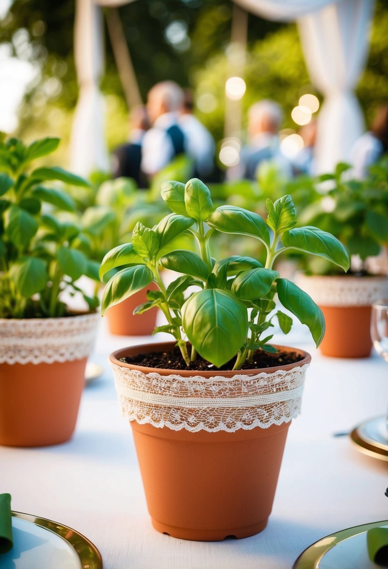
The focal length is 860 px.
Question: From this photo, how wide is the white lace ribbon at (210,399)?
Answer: roughly 3.7 centimeters

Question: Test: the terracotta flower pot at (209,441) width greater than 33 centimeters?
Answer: no

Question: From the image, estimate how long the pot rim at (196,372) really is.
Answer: roughly 13.7 centimeters

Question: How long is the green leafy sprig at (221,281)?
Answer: roughly 17.0 centimeters

